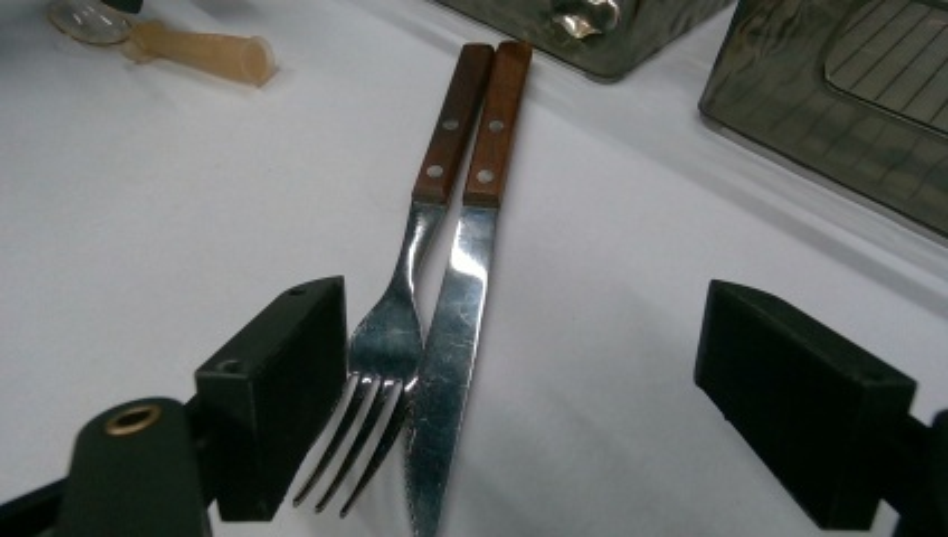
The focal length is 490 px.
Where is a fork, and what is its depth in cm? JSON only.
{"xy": [385, 347], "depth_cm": 14.1}
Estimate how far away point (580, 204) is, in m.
0.175
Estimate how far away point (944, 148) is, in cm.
14.5
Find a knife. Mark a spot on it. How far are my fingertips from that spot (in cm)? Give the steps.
Where the fingertips would meet: at (511, 297), depth ≈ 11.2 cm
Knife: at (446, 372), depth ≈ 13.6 cm
Ahead = object depth - fingertip depth = 13.6 - 11.2 = 2.4 cm
Right of the fingertips ≈ -1.6 cm
Down from the fingertips ≈ 2.2 cm
Total distance = √(ahead² + right² + down²) = √(2.4² + (-1.6)² + 2.2²) = 3.6 cm
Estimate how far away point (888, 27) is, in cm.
23.4
